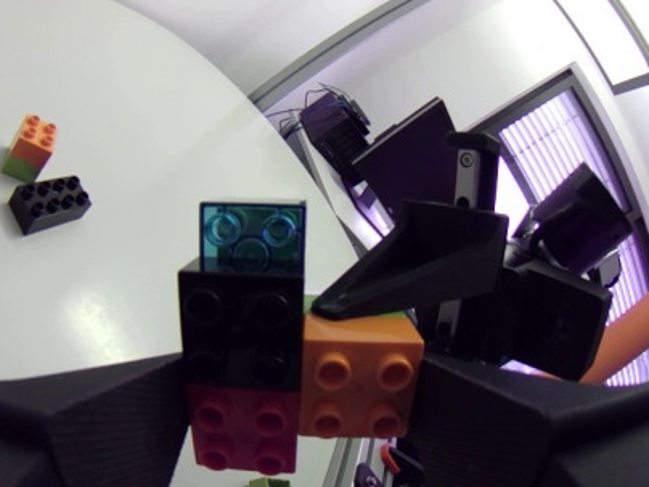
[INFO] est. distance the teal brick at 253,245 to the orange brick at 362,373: 0.046 meters
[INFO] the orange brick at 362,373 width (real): 0.031 meters
